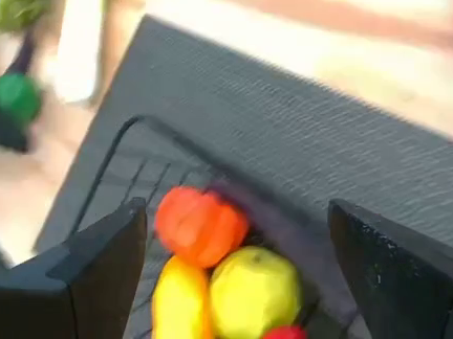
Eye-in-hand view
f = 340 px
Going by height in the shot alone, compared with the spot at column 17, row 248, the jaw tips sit higher.
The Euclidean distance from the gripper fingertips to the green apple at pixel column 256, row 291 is 15.8 cm.
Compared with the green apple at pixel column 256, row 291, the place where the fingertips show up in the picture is higher.
